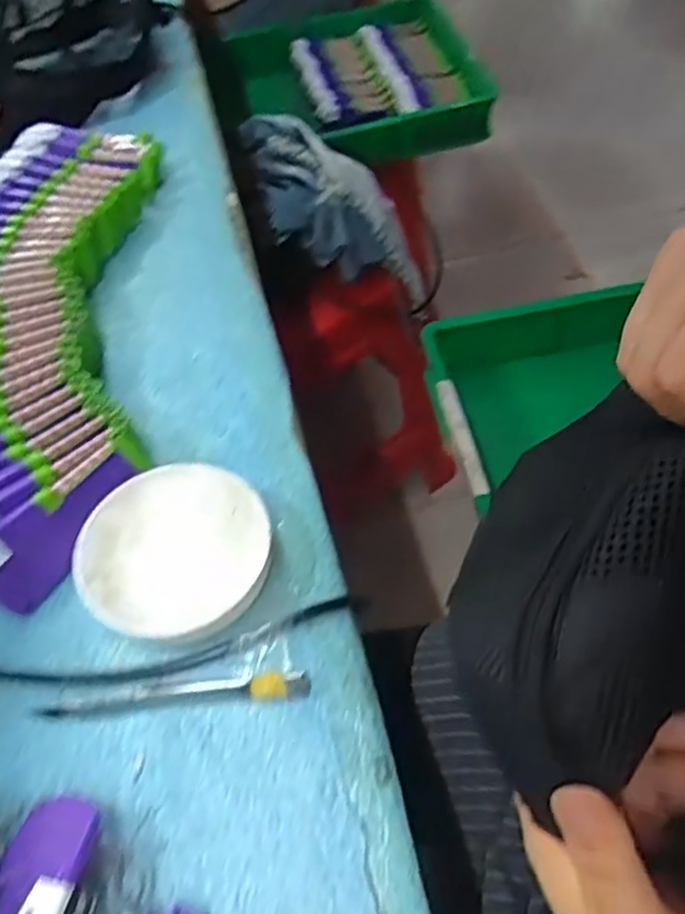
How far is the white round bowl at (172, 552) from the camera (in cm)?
40.7
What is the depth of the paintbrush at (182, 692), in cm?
36.9
